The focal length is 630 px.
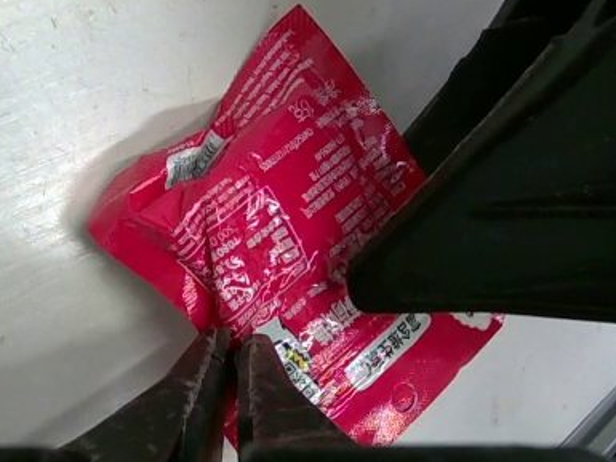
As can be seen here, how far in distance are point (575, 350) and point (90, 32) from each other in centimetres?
28.0

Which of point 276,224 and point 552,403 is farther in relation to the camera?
point 552,403

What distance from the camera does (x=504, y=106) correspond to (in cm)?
13.4

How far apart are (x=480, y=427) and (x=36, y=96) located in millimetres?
228

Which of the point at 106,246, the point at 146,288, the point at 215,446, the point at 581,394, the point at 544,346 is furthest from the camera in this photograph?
the point at 581,394

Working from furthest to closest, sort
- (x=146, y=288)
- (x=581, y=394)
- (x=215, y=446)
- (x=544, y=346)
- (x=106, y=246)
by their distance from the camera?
(x=581, y=394)
(x=544, y=346)
(x=146, y=288)
(x=106, y=246)
(x=215, y=446)

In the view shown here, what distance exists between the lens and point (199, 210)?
0.458 feet

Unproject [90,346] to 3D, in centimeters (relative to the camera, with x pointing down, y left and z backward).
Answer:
(2.9, 5.4, -15.0)

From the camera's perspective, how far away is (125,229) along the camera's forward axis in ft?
0.452

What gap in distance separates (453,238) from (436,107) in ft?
0.187

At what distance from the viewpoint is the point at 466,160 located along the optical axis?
0.443 feet

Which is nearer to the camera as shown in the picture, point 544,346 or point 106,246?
point 106,246

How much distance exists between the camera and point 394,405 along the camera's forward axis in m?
0.165

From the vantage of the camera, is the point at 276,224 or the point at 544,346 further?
the point at 544,346

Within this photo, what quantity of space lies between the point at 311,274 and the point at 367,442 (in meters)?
0.047

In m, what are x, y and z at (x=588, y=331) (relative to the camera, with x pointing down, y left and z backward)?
(0.052, -0.143, -0.329)

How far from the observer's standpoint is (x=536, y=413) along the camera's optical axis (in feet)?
1.011

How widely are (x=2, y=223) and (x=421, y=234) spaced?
0.302 ft

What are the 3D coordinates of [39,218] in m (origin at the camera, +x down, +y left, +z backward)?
(-0.003, 0.061, -0.138)

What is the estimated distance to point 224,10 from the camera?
162 mm

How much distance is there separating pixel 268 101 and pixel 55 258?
6.5cm

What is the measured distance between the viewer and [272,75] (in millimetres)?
164

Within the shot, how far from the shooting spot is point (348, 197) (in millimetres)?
160
